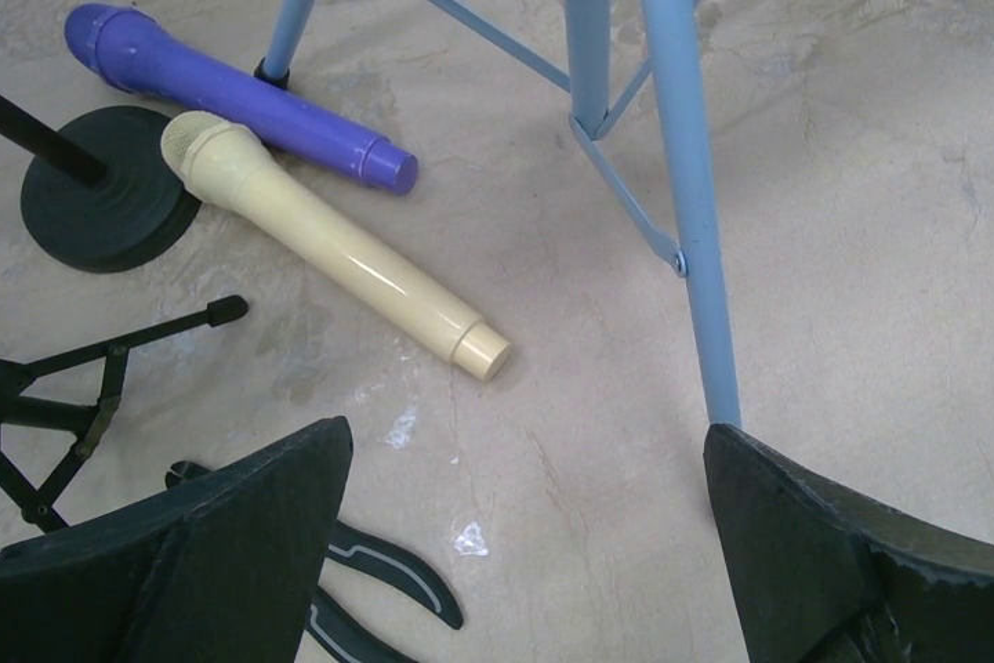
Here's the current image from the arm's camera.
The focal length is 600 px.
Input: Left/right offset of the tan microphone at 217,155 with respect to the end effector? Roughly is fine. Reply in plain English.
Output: Roughly 18 centimeters to the left.
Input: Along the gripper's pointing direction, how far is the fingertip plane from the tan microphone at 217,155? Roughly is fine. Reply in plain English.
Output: Close to 21 centimeters.
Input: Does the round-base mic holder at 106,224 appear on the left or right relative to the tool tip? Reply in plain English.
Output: For the round-base mic holder at 106,224, it's left.
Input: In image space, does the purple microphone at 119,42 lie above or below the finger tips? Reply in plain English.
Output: The purple microphone at 119,42 appears above the finger tips in the photo.
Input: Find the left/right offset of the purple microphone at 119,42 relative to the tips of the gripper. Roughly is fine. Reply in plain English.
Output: Close to 26 centimeters to the left.
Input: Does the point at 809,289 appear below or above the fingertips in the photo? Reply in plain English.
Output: In the photo, the point at 809,289 is above the fingertips.
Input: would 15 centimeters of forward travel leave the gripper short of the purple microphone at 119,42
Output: Yes.
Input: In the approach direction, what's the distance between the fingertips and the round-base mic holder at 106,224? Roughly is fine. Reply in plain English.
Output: 20 centimeters ahead.
